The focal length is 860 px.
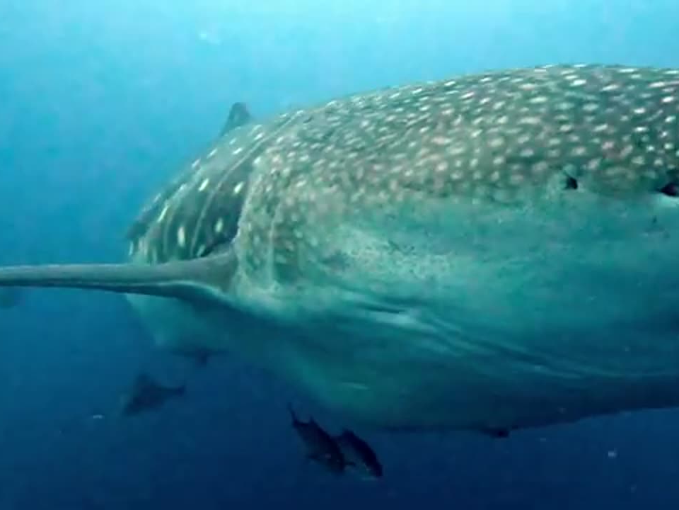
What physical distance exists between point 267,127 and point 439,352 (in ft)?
7.31

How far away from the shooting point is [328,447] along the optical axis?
4730mm

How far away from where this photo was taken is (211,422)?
10261 millimetres

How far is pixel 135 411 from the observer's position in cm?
832

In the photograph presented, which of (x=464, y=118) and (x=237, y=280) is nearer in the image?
(x=464, y=118)

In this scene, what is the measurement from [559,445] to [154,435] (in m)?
4.89

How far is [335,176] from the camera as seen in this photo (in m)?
2.95

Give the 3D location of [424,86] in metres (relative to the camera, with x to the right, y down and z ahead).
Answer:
(0.34, -0.69, 3.50)

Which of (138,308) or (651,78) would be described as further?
(138,308)

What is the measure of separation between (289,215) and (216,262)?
515mm

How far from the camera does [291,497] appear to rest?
903 centimetres

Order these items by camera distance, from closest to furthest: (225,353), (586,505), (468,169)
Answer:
(468,169) → (225,353) → (586,505)

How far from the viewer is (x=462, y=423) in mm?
3429

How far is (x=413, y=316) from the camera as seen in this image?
272 cm

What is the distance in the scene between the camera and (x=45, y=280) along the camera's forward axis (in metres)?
3.26

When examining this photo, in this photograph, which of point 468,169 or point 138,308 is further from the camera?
point 138,308

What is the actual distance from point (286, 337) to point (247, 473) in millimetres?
6339

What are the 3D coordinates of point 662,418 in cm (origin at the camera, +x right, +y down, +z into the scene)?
(444, 225, 1166)

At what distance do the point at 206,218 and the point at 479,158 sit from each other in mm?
1932

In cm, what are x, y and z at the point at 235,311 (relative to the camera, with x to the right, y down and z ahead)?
(-43, 23, 358)

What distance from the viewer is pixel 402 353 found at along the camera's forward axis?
2986 millimetres

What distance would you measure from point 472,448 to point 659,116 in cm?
804

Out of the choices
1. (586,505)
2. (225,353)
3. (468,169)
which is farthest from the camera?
(586,505)
